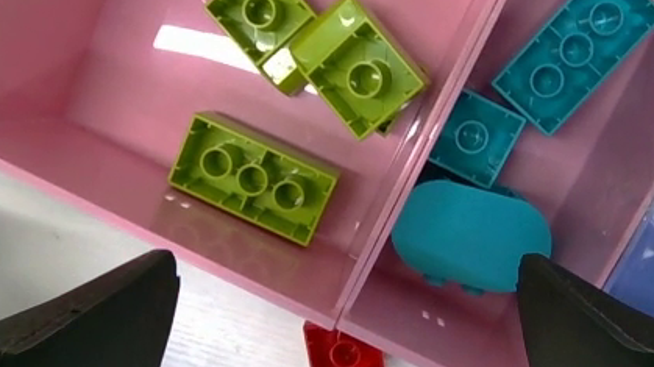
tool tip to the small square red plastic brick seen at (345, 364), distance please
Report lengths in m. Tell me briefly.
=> That's about 0.126 m.
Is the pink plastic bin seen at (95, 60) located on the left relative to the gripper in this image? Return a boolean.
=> True
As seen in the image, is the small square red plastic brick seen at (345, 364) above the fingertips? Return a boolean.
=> False.
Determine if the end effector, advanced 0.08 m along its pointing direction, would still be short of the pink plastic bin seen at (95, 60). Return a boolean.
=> True
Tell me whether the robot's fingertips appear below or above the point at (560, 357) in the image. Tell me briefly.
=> In the image, the robot's fingertips are above the point at (560, 357).
